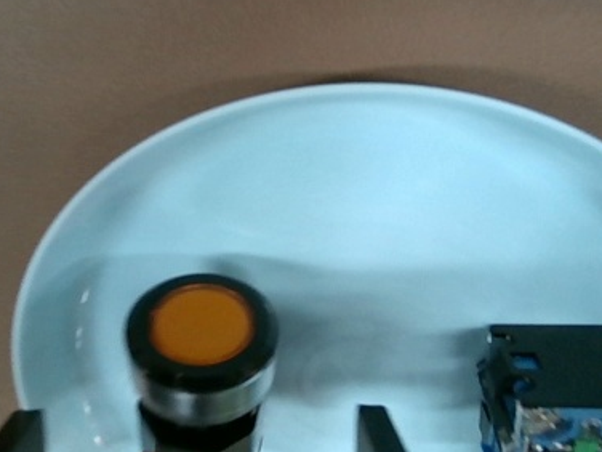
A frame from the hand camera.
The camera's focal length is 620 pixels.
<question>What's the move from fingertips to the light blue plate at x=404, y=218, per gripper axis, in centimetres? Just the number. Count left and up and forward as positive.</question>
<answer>-4.9, +5.7, -0.9</answer>
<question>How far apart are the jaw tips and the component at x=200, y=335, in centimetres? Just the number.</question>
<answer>4.1</answer>
